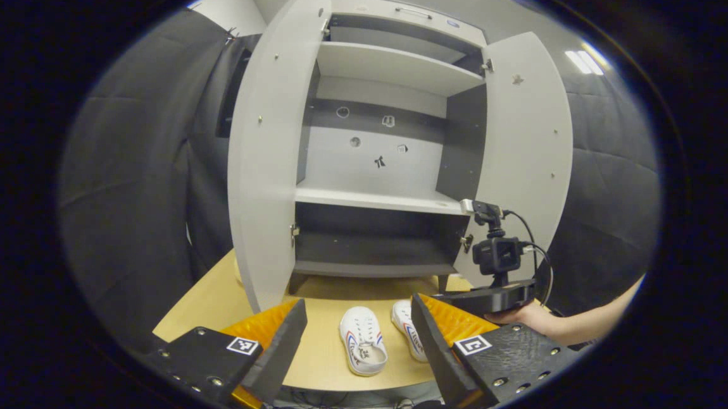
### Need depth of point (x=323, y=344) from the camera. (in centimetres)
32.0 cm

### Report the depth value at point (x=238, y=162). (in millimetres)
140 mm

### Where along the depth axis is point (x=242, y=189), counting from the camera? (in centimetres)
15.1 cm

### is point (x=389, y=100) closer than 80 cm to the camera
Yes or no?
yes

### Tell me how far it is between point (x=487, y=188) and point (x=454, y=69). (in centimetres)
39.3 cm

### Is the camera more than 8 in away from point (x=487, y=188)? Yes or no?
yes

